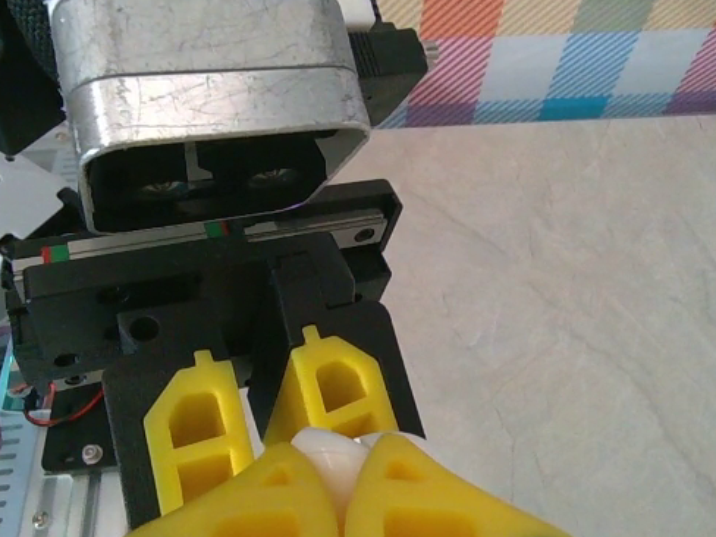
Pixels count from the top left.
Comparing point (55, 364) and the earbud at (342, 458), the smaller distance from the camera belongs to the earbud at (342, 458).
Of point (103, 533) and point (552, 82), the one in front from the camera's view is point (103, 533).
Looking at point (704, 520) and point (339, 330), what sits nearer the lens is point (339, 330).
